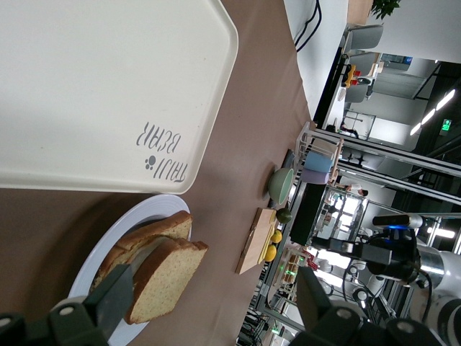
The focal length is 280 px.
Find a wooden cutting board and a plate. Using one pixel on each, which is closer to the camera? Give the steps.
Wooden cutting board: at (264, 220), depth ≈ 102.3 cm
Plate: at (159, 207), depth ≈ 35.3 cm
Compare the depths: 35.3 < 102.3
Closer: plate
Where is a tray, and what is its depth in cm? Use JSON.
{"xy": [112, 86], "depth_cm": 26.7}
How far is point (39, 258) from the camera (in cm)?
25.7
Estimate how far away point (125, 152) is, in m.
0.310
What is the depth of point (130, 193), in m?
0.341
